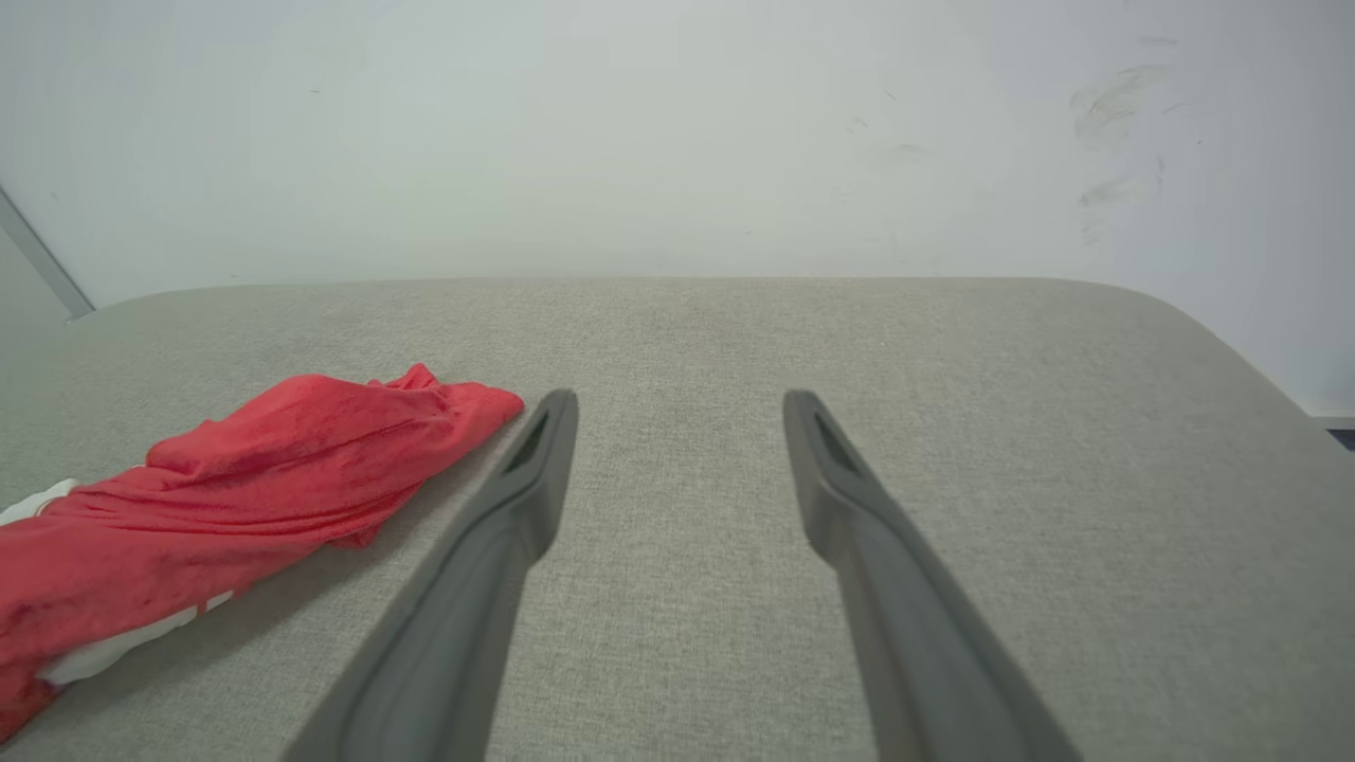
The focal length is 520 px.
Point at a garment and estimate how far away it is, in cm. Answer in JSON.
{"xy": [284, 479], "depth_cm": 21.5}
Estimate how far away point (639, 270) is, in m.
0.65
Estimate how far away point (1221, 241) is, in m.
0.53
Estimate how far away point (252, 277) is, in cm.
72.5
